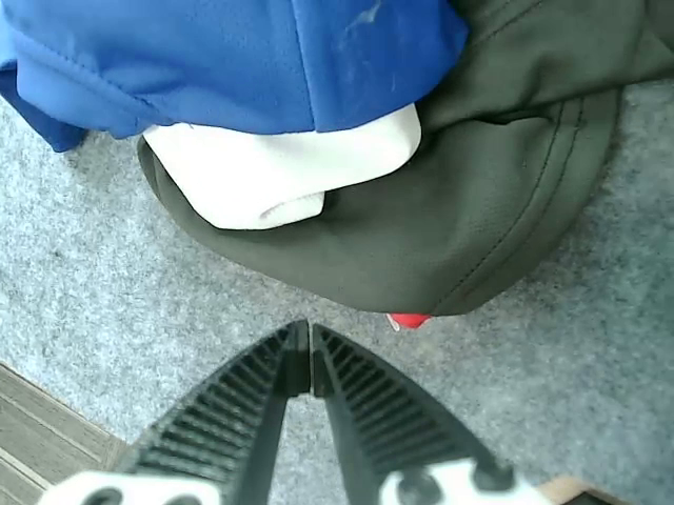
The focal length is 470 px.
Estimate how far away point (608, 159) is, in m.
0.176
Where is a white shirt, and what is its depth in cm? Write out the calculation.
Location: (275, 169)
Endpoints: (172, 180), (405, 161)
Size in pixels = √((405 − 172)² + (180 − 161)²) = 234 px
Physical size ≈ 8.4 cm
Distance = focal length × physical size / size in pixels = 470 × 8.4 / 234 = 16.9 cm
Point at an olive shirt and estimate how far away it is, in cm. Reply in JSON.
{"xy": [463, 210], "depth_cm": 15.8}
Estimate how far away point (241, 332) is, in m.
0.230
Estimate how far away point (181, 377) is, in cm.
24.3
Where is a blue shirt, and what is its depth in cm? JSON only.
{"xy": [264, 52], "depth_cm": 12.2}
